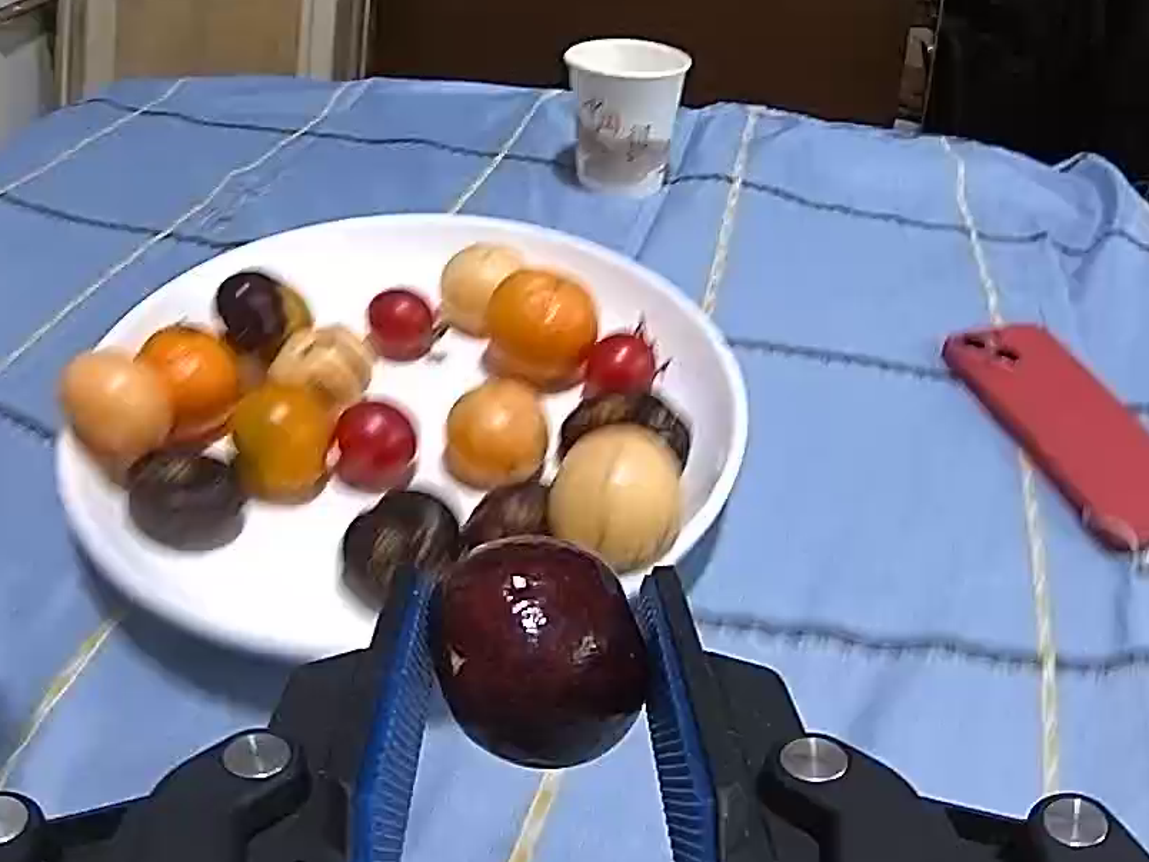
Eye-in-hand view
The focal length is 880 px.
Is the plate nearer to the camera than the paper cup, or the other way round?
1: the paper cup
2: the plate
2: the plate
Please work out how wide the dark purple plum located at <536, 643> is.
1: 0.007 m
2: 0.014 m
3: 0.026 m
3: 0.026 m
What distance separates the dark purple plum located at <536, 643> from the camera?
1: 0.383 m
2: 0.055 m
3: 0.201 m
4: 0.105 m
4: 0.105 m
